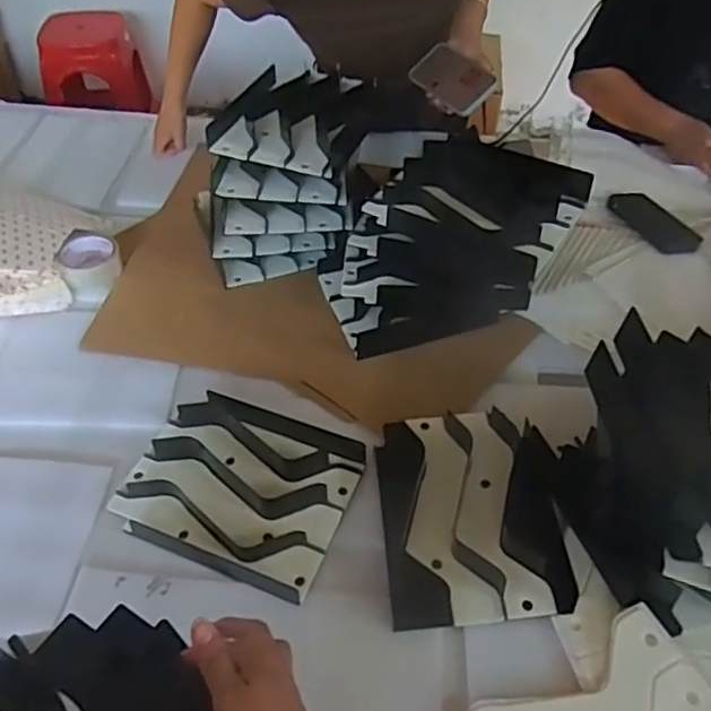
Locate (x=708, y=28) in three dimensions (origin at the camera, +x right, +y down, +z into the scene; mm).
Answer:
(610, -565, 1164)

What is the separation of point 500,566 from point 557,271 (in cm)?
47.2

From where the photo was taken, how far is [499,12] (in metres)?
2.10

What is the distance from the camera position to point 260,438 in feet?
2.67

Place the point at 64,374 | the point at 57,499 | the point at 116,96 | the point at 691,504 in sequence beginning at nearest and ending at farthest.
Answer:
the point at 691,504 < the point at 57,499 < the point at 64,374 < the point at 116,96

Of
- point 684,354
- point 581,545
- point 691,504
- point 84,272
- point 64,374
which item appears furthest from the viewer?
point 84,272

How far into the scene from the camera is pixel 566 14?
197.8 cm

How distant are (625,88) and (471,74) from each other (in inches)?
18.18

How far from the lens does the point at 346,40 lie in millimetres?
1008

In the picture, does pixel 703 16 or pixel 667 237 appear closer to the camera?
pixel 667 237

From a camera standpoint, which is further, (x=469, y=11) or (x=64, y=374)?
(x=469, y=11)

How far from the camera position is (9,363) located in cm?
92.4

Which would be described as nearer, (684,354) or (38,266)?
(684,354)

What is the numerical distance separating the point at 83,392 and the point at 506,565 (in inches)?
22.48

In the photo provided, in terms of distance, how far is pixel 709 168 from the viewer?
1.20 meters

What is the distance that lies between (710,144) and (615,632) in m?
0.90

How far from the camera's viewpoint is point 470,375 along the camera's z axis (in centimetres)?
93.5

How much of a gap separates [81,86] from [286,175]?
5.013ft

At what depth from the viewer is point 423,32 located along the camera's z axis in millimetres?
1014

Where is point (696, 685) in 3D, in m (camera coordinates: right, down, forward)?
(0.311, 0.301, 0.625)

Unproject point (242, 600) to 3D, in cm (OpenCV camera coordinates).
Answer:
(-11.7, 25.4, 71.1)

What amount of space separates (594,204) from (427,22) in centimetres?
38.9

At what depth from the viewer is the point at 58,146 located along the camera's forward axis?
1288 millimetres
